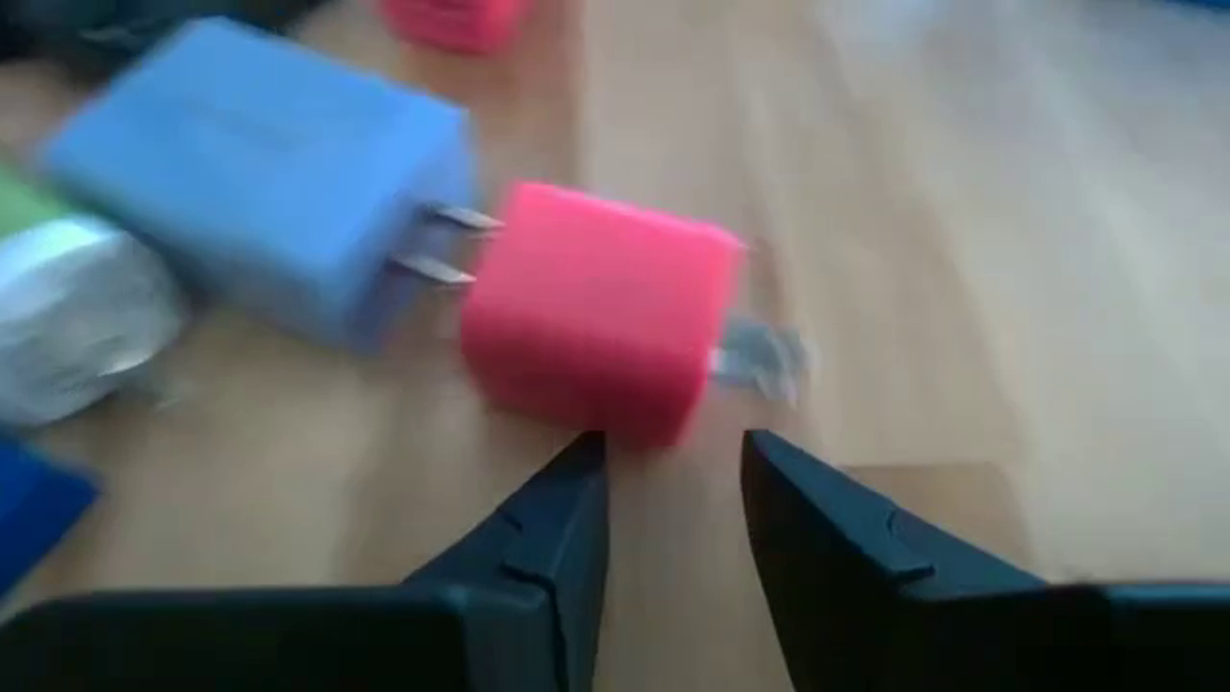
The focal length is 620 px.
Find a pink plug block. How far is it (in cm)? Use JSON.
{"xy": [600, 306], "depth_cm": 9.6}
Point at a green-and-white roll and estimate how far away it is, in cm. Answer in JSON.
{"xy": [56, 306], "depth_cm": 9.4}
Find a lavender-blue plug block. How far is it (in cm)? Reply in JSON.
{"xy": [270, 183], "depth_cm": 10.7}
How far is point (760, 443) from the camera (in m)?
0.098
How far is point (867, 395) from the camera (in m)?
0.133
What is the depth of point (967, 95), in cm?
18.2
